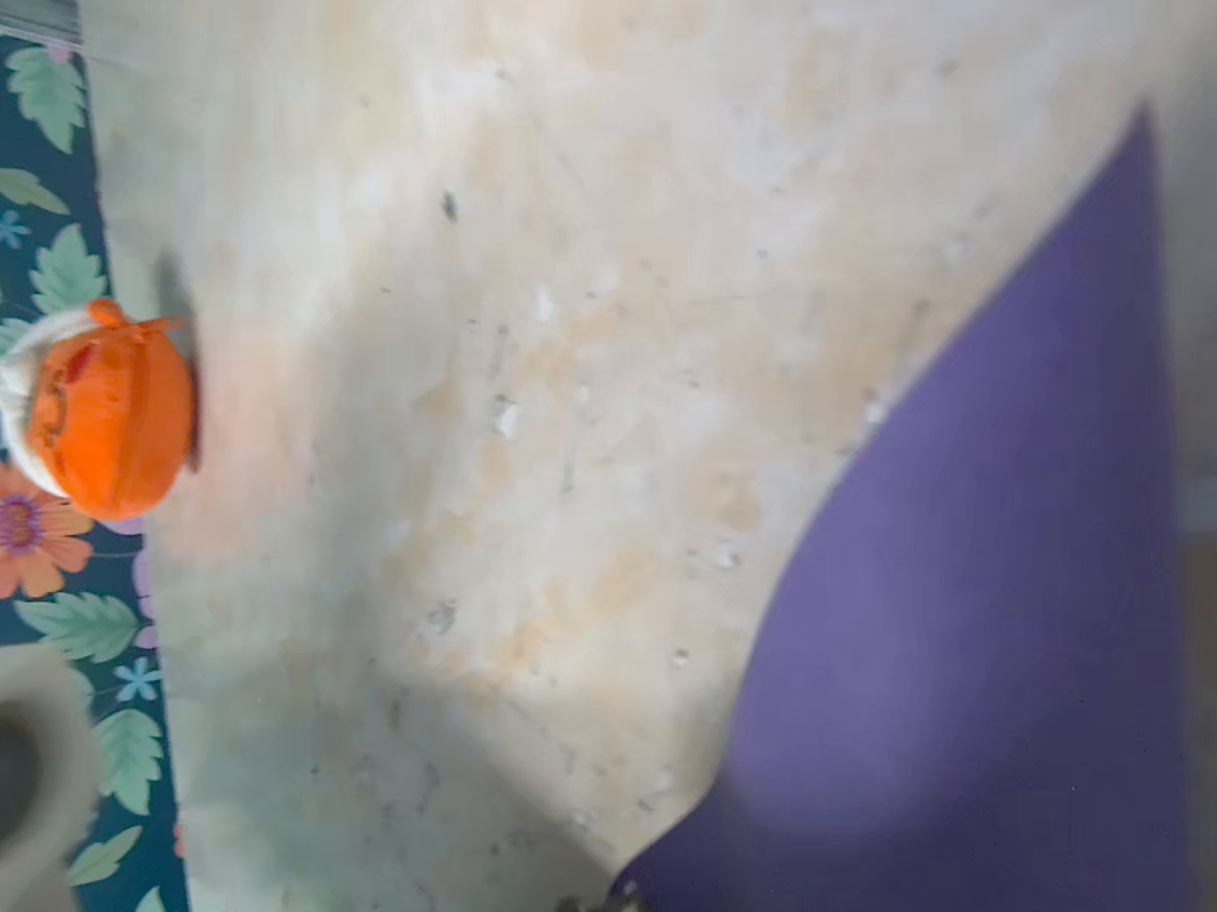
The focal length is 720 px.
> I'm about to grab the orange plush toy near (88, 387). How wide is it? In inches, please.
3.8 inches
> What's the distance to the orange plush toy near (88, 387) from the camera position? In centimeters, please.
31.3 centimeters
